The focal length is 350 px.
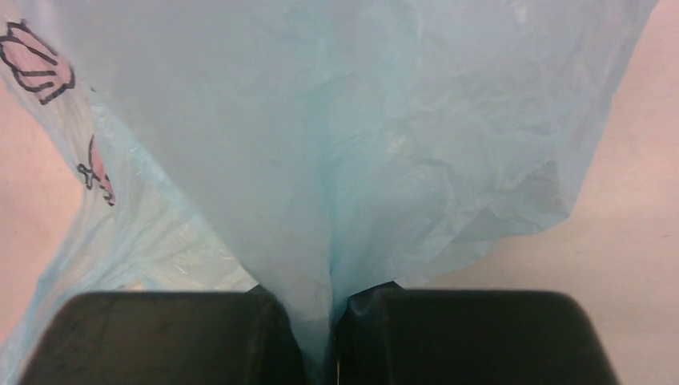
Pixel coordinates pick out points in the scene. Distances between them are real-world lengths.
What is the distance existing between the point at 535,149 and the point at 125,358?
0.611ft

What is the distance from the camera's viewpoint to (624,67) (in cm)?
17.2

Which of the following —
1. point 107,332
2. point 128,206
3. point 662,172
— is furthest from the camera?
point 128,206

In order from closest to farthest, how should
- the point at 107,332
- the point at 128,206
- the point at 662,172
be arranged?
the point at 107,332
the point at 662,172
the point at 128,206

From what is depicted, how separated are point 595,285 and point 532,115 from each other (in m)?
0.090

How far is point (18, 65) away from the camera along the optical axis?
23.9 centimetres

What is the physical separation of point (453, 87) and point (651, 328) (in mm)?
150

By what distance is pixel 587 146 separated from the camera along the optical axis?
172 millimetres

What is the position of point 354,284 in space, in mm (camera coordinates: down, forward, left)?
(22, 84, -4)

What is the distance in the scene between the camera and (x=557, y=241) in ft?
0.572

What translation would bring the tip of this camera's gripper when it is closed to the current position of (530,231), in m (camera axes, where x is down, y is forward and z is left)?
(0.002, 0.027, -0.102)

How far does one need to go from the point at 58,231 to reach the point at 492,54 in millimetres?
289

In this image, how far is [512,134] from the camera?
0.169 m

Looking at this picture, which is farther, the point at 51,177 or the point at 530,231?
the point at 51,177

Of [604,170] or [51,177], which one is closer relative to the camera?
[604,170]

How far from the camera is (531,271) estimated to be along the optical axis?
17.6 cm

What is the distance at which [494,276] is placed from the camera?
0.179 metres

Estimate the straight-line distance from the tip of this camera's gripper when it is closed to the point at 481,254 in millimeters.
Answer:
84

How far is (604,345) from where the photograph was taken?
0.168 metres

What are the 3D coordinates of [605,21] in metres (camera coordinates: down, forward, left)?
(-0.084, 0.169, -0.133)

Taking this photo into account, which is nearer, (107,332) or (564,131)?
(107,332)

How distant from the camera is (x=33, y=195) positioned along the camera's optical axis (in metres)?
0.240

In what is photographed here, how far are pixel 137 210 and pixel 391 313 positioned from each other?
22.8 cm

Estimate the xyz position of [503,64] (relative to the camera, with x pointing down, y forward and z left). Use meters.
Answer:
(-0.062, 0.168, -0.081)

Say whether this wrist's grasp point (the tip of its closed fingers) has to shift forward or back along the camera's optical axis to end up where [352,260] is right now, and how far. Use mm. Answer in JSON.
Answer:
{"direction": "back", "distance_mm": 47}

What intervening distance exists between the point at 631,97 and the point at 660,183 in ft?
0.146

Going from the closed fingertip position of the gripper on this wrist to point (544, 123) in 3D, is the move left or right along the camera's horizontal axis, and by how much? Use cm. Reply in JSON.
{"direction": "right", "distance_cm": 10.6}
